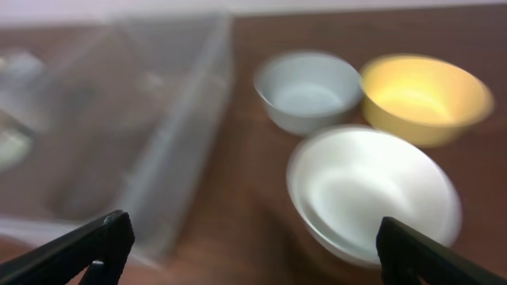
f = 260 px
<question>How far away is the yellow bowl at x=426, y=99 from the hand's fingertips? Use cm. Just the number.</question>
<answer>32.2</answer>
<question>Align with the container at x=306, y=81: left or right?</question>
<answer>right</answer>
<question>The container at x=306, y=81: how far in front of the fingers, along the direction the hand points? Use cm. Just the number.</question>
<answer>28.8</answer>
